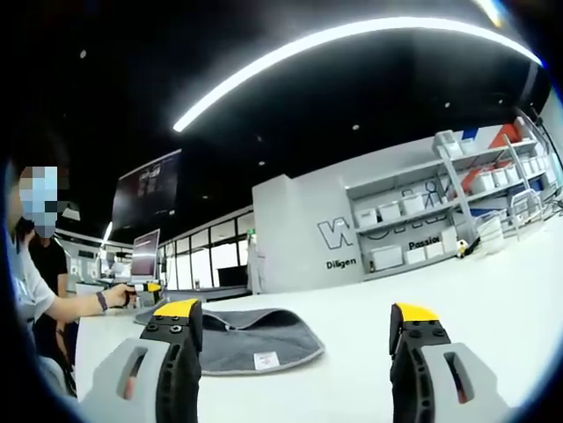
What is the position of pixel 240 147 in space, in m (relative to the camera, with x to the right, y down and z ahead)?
(-0.770, -1.073, 2.520)

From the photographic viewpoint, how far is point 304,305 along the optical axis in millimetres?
637

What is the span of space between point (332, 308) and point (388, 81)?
239.3 cm

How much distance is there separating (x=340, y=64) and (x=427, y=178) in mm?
2016

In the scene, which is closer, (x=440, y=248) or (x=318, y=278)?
(x=440, y=248)

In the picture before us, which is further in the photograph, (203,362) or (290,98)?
(290,98)

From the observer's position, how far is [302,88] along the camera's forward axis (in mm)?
1718

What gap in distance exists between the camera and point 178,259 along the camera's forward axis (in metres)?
5.362

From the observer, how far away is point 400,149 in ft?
8.511

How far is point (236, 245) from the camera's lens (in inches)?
171.12

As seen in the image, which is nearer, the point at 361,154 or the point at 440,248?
the point at 440,248

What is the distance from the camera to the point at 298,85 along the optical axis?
1.681 metres

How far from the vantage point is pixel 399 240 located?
238.1cm

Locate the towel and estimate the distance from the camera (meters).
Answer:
(255, 339), 0.282 meters

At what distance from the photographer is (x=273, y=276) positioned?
9.878 ft

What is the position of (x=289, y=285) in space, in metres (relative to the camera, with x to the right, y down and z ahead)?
(-0.052, 1.053, 2.906)

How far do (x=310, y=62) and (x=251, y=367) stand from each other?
85.68 inches

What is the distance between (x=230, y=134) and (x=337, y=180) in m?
1.833
